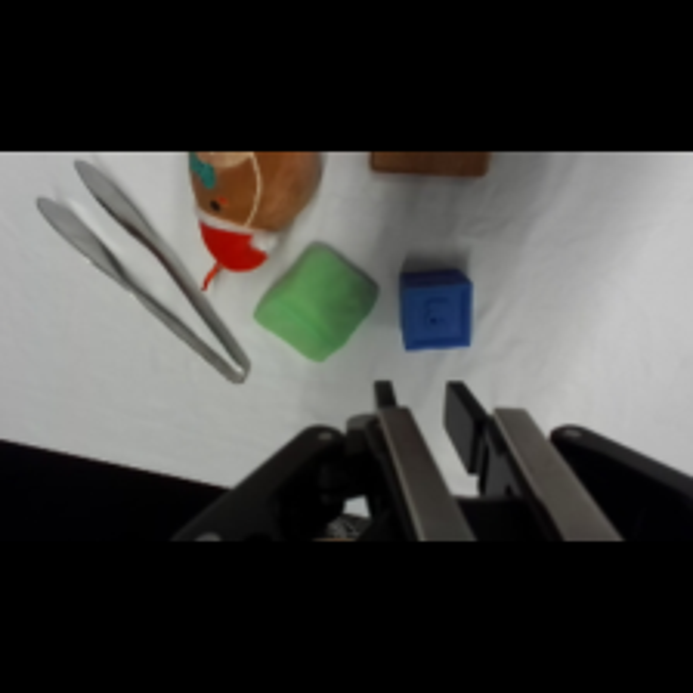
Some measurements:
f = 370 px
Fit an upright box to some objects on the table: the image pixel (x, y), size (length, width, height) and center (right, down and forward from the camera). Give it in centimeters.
- blue block: [437, 307], [5.9, 5.9, 5.2], [7.6, -3.7, 33.5] cm
- green block: [320, 301], [9.2, 8.0, 5.0], [-2.6, -3.8, 34.4] cm

